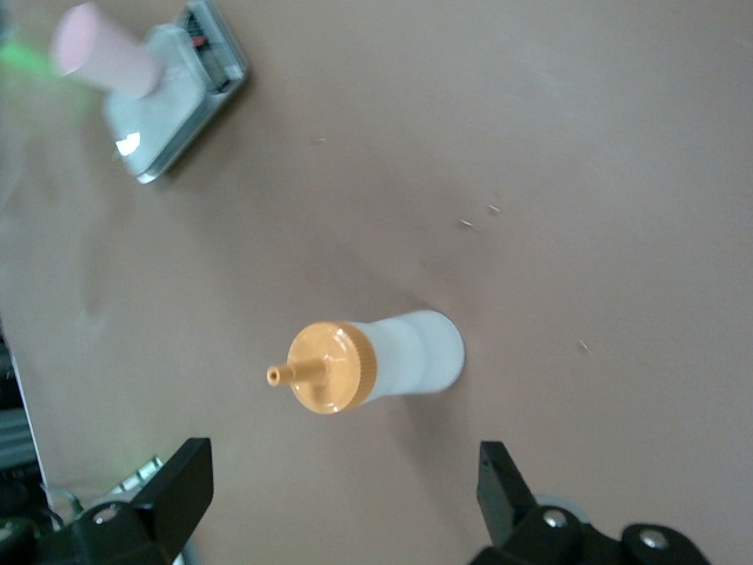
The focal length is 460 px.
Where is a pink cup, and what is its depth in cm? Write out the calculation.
Location: (92, 50)
Edge pixels: (86, 80), (126, 29)
Size in the image = √((126 - 86)² + (80 - 29)²) = 65 px
Physical size ≈ 7.5 cm
Distance from the camera = focal length · physical size / size in the image = 460 · 7.5 / 65 = 53.1 cm
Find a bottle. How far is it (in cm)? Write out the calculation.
Location: (344, 365)
Edge pixels: (361, 322), (370, 400)
Size in the image = √((370 - 361)² + (400 - 322)²) = 79 px
Physical size ≈ 4.8 cm
Distance from the camera = focal length · physical size / size in the image = 460 · 4.8 / 79 = 27.9 cm
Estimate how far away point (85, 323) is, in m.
0.669
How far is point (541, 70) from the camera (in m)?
0.370
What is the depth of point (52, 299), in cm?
71.7
